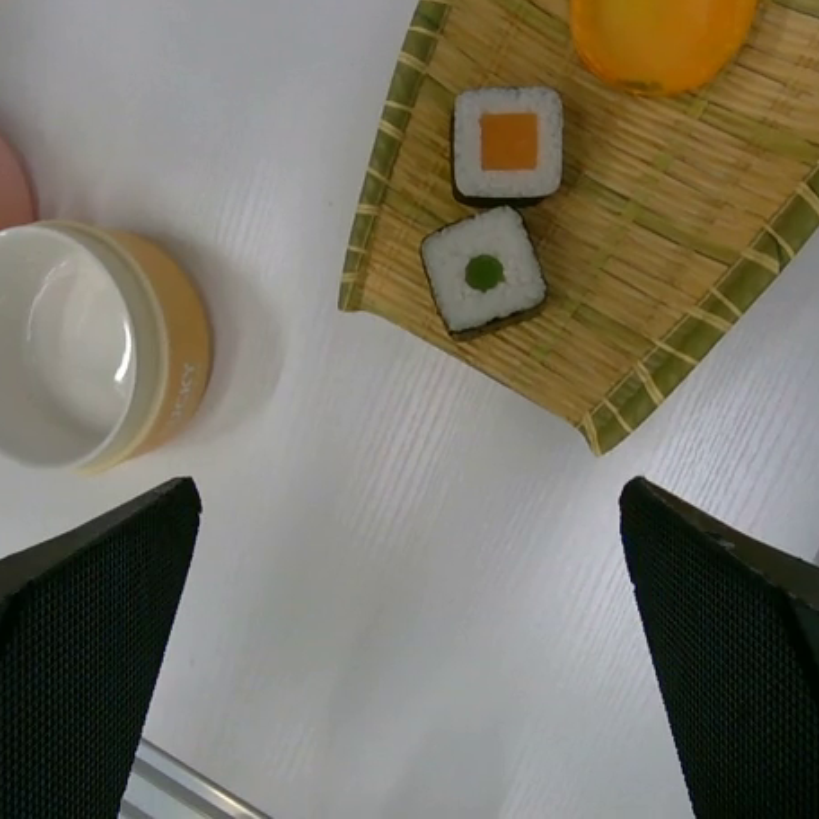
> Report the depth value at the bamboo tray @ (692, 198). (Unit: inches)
I'd estimate 10.4 in.
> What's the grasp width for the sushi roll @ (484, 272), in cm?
I'd estimate 4.0 cm.
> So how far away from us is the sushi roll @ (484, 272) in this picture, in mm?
262 mm from the camera.
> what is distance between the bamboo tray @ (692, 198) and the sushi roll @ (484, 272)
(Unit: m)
About 0.084 m apart.
